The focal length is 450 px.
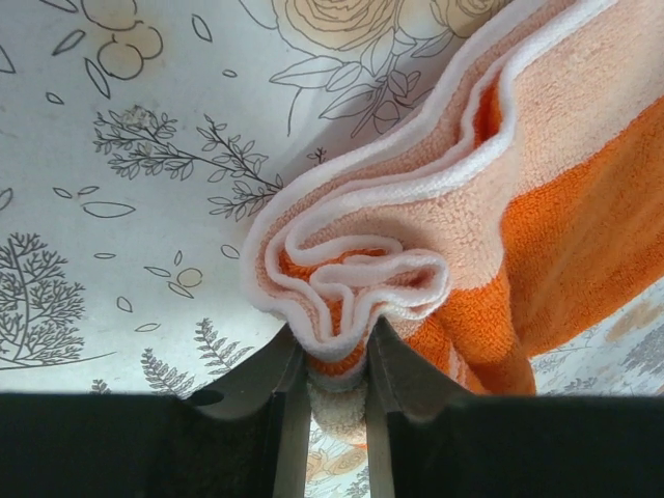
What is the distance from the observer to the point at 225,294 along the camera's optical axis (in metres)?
0.143

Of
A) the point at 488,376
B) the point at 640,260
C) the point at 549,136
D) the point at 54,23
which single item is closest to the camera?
the point at 54,23

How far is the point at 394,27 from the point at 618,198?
12.0 centimetres

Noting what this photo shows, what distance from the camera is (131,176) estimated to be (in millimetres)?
108

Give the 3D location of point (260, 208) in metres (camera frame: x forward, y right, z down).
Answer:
(0.129, -0.020, -0.012)

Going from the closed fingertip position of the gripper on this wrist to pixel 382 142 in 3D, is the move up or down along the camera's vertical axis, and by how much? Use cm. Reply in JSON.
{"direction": "up", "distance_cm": 5.0}

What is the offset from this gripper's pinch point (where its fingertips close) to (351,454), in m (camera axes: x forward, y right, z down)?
(0.113, 0.009, 0.101)

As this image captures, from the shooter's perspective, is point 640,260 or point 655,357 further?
point 655,357

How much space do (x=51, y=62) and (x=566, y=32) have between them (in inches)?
4.88

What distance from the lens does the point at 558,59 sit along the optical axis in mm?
122

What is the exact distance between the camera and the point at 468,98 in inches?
4.80

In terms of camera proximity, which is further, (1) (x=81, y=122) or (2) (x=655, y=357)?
(2) (x=655, y=357)

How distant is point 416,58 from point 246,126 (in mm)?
51

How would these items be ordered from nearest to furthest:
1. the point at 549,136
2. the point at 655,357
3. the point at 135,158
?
1. the point at 135,158
2. the point at 549,136
3. the point at 655,357

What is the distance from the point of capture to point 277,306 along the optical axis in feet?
0.384

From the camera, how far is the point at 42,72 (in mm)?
88

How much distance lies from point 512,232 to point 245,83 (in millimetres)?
104

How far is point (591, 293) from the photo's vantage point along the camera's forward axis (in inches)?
8.37

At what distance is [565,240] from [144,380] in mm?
163

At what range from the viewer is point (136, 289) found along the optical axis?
12.7 centimetres

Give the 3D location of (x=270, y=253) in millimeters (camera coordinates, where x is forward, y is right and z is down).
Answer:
(123, -17, 1)

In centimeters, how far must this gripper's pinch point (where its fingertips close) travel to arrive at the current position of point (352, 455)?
15.4

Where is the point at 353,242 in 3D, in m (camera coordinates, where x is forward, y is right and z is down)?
(0.123, 0.006, -0.002)

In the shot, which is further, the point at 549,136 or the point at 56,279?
the point at 549,136

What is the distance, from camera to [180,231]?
4.82 inches

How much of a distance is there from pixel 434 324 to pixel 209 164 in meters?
0.092

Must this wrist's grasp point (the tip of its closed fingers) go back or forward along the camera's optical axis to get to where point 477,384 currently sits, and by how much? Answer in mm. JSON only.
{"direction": "forward", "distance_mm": 35}
